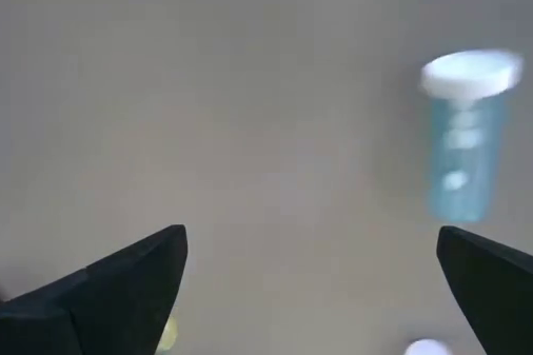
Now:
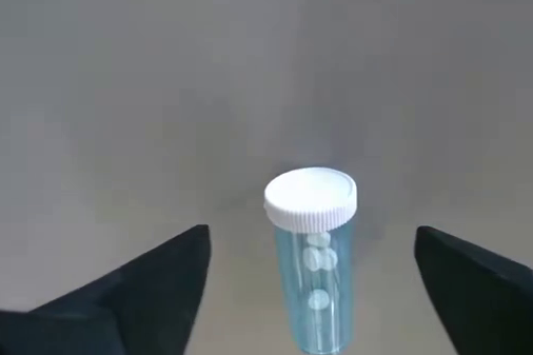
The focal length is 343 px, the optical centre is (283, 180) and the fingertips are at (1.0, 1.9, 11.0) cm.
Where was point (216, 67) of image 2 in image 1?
out of view
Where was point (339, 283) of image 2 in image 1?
[485, 157]
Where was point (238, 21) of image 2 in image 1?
out of view
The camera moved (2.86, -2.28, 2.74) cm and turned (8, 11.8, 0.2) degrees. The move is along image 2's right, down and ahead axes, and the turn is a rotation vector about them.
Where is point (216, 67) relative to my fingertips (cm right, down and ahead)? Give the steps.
Same point in image 1: out of view, so can't triangulate
Estimated depth ≈ 10.1 cm
Right of the camera = (x - centre x) * depth / focal length = (216 - 283) * 10.1 / 343 = -2.0 cm
Down from the camera = (y - centre y) * depth / focal length = (67 - 180) * 10.1 / 343 = -3.3 cm
Offset = (right, down, depth) - fingertips = (-2.0, -3.3, 10.1) - (1.0, 1.9, 11.0) = (-3.0, -5.2, -0.9) cm
Between the fingers? no
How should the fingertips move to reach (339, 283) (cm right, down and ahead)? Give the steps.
Same point in image 1: (485, 157)
Lens distortion: small
With the camera's turn undone = (485, 157) rotated by (-8, -11.8, -0.2) degrees = (399, 205)
Disparity in y = 205 - 283 = -78 px
Pixels from centre = 205 - 180 = 25 px
Depth = (focal length * move down - pixels from centre * move ahead) / disparity = (343 * (-2.28) - 25 * 2.74) / (-78) = (-782.04 - 68.5) / (-78) = -850.54 / (-78) = 10.9 cm
Right of the camera = (x - centre x) * depth / focal length = (339 - 283) * 10.9 / 343 = 1.8 cm
Down from the camera = (y - centre y) * depth / focal length = (283 - 180) * 10.9 / 343 = 3.3 cm
Offset = (right, down, depth) - fingertips = (1.8, 3.3, 10.9) - (1.0, 1.9, 11.0) = (0.8, 1.4, -0.1) cm
Between the fingers? maybe
